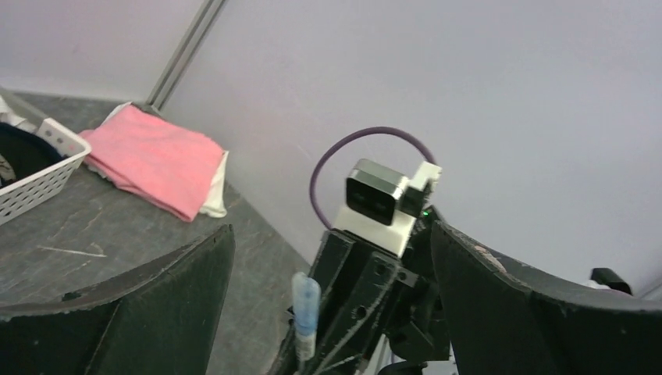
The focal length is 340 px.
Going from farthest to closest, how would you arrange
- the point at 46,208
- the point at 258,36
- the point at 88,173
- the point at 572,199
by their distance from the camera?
1. the point at 258,36
2. the point at 572,199
3. the point at 88,173
4. the point at 46,208

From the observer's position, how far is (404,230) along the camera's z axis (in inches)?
10.34

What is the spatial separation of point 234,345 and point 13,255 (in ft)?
0.894

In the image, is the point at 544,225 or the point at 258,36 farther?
the point at 258,36

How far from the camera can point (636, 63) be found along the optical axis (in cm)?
54.7

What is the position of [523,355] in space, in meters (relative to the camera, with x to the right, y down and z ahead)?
(0.042, 0.038, 0.075)

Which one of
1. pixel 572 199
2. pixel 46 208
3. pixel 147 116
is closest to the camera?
pixel 46 208

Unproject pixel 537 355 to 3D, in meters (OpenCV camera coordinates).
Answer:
(0.042, 0.035, 0.070)

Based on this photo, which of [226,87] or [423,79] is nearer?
[423,79]

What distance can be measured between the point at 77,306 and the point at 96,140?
1.910 ft

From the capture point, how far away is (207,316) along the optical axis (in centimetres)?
11.4

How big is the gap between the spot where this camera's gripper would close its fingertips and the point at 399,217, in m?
0.127

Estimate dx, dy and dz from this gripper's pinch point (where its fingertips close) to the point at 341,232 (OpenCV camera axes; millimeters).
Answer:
(6, 15, 113)

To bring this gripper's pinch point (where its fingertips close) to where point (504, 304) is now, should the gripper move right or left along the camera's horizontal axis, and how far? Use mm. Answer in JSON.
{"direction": "right", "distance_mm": 44}

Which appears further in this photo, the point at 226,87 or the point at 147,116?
the point at 226,87

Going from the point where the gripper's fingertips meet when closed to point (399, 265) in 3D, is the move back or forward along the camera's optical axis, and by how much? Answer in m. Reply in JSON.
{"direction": "forward", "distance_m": 0.093}

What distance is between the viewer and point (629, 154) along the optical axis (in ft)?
1.871

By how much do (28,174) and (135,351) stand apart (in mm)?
429

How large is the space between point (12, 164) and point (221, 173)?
357mm

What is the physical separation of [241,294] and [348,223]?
1.116 feet

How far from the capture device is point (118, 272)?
0.427 meters

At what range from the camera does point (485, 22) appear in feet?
1.974

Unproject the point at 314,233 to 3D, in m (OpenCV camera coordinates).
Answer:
(-0.050, 0.101, 0.770)

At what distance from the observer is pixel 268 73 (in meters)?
0.739

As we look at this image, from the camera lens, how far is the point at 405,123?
0.673 m

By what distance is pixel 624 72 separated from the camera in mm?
554

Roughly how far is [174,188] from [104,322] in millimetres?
561
